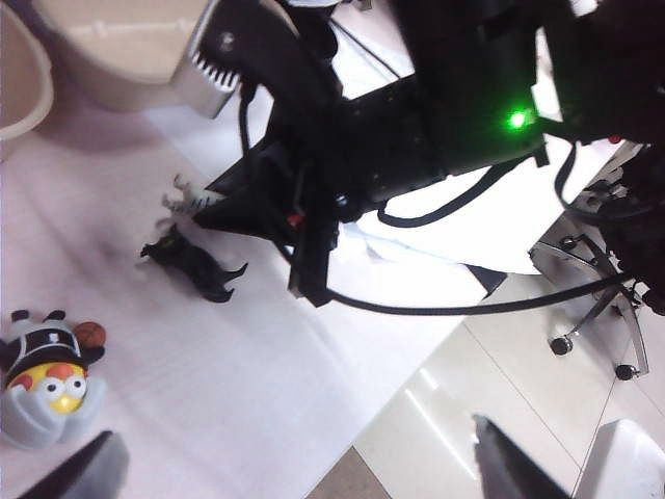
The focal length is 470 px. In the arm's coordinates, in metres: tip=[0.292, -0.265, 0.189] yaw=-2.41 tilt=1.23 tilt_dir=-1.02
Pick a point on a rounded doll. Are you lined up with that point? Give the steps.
Rounded doll: at (47, 390)
Spot straight below the gripper: below the picture
Offset right in the picture ≈ -0.055 m
Offset up in the picture ≈ 0.042 m
Picture right, in the arm's axes = (cos(yaw), sin(yaw)) = (cos(-2.41), sin(-2.41)) = (-0.744, -0.668)
Picture up, in the arm's axes = (-sin(yaw), cos(yaw)) = (0.668, -0.744)
Move = offset right × picture right + offset up × picture up = -0.055 × (-0.744, -0.668) + 0.042 × (0.668, -0.744) = (0.069, 0.005) m
Goal = tip + move = (0.292, -0.265) + (0.069, 0.005) = (0.361, -0.260) m
Distance to move = √(0.069² + 0.005²) = 0.069 m
Lined up (within 0.02 m)? 0.069 ≥ 0.02, so no
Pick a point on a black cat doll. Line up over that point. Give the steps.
Black cat doll: at (194, 265)
Spot straight below the gripper: below the picture
Offset right in the picture ≈ -0.011 m
Offset up in the picture ≈ 0.132 m
Picture right, in the arm's axes = (cos(yaw), sin(yaw)) = (cos(-2.41), sin(-2.41)) = (-0.744, -0.668)
Picture up, in the arm's axes = (-sin(yaw), cos(yaw)) = (0.668, -0.744)
Move = offset right × picture right + offset up × picture up = -0.011 × (-0.744, -0.668) + 0.132 × (0.668, -0.744) = (0.096, -0.091) m
Goal = tip + move = (0.292, -0.265) + (0.096, -0.091) = (0.388, -0.356) m
Distance to move = √(0.096² + (-0.091)²) = 0.132 m
Lined up before the move (within 0.02 m)? 0.132 ≥ 0.02, so no
